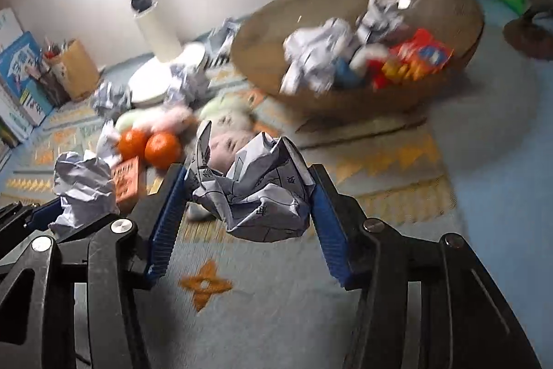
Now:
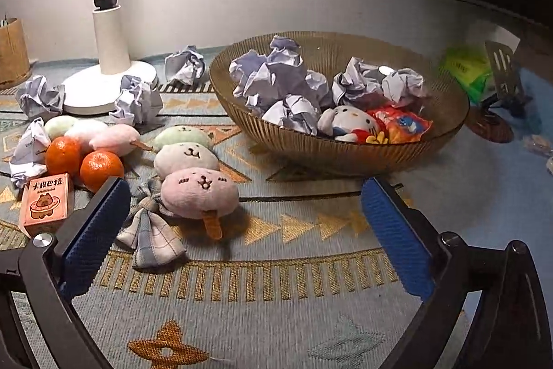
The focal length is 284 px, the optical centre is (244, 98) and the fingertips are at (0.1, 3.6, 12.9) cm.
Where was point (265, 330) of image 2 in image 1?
[280, 265]
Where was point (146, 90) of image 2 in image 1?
[190, 74]
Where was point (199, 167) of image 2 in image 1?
[230, 132]
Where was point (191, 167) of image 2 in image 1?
[224, 133]
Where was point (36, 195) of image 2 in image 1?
[116, 180]
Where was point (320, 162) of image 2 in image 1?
[342, 111]
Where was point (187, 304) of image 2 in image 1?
[223, 246]
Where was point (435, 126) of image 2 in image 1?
[454, 53]
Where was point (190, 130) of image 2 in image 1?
[228, 98]
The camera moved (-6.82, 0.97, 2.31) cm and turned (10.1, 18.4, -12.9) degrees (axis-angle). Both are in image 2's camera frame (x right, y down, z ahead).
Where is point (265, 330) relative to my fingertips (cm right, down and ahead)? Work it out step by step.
Same point in image 1: (280, 265)
Lens distortion: noticeable, but triangulation still works here
With the camera's turn undone = (280, 265) rotated by (-10.1, -18.4, 12.9) degrees = (135, 342)
Shift in x = 135 − 265 = -130 px
Pixels from centre = 135 − 244 = -109 px
Depth = (focal length × move right − pixels from centre × move ahead) / shift = (284 × (-6.82) − (-109) × 2.31) / (-130) = (-1936.88 − (-251.79)) / (-130) = -1685.09 / (-130) = 13.0 cm
Right of the camera ≈ 1.3 cm
Down from the camera ≈ 14.2 cm
Offset = (right, down, depth) − fingertips = (1.3, 14.2, 13.0) − (0.1, 3.6, 12.9) = (1.2, 10.6, 0.1) cm
If I closed now, would that point be between the fingertips? no
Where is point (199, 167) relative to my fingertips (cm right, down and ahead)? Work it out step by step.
Same point in image 1: (230, 132)
Lens distortion: small
With the camera's turn undone = (230, 132) rotated by (-10.1, -18.4, 12.9) degrees = (117, 174)
Shift in x = 117 − 199 = -82 px
Pixels from centre = 117 − 244 = -127 px
Depth = (focal length × move right − pixels from centre × move ahead) / shift = (284 × (-6.82) − (-127) × 2.31) / (-82) = (-1936.88 − (-293.37)) / (-82) = -1643.51 / (-82) = 20.0 cm
Right of the camera ≈ -3.3 cm
Down from the camera ≈ 5.1 cm
Offset = (right, down, depth) − fingertips = (-3.3, 5.1, 20.0) − (0.1, 3.6, 12.9) = (-3.4, 1.5, 7.1) cm
If I closed now, would that point be between the fingertips? no
